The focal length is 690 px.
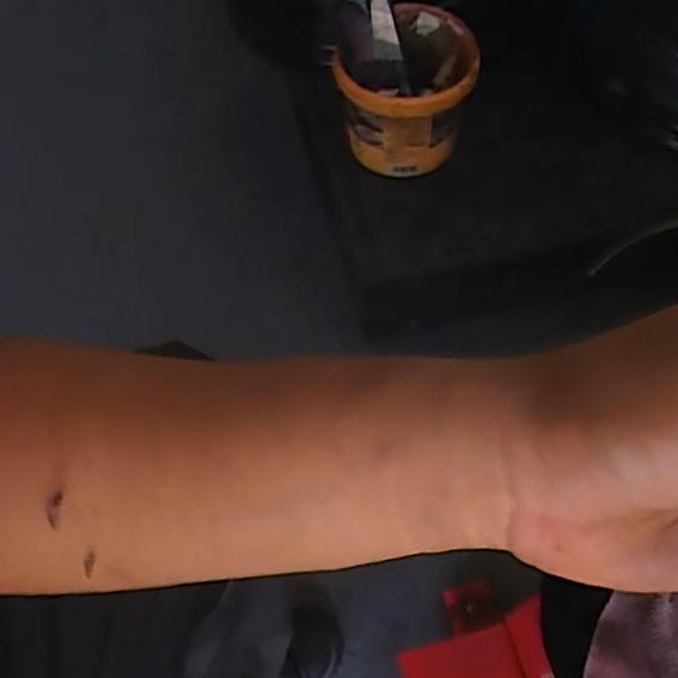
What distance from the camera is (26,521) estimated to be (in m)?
0.234

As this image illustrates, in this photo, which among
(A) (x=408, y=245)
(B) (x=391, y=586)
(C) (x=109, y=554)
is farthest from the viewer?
(A) (x=408, y=245)

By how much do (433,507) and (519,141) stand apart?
0.851 metres

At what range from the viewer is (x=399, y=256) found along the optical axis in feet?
3.311

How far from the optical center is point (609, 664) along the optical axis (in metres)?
0.212

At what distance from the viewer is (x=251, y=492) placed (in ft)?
0.703

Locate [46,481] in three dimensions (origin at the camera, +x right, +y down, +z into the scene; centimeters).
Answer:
(-9.8, 4.8, 23.2)

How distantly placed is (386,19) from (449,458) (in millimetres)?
732

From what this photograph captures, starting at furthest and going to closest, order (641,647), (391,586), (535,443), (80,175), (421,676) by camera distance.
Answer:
(80,175) → (391,586) → (421,676) → (641,647) → (535,443)

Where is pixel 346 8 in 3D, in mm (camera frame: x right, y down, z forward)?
(9, -391, 817)

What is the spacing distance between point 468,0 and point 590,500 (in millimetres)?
1014

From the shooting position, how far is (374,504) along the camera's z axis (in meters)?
0.205

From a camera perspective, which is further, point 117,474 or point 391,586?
point 391,586

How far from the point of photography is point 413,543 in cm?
21.3

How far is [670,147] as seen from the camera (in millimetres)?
1009

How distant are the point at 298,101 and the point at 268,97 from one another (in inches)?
2.26

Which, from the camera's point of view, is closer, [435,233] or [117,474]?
[117,474]

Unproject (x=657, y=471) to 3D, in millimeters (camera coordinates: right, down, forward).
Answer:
(73, 31, 160)

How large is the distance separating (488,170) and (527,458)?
85.6cm

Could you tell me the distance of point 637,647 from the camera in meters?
0.215

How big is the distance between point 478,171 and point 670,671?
834 mm

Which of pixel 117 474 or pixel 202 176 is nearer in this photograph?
pixel 117 474

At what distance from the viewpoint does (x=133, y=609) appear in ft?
1.034
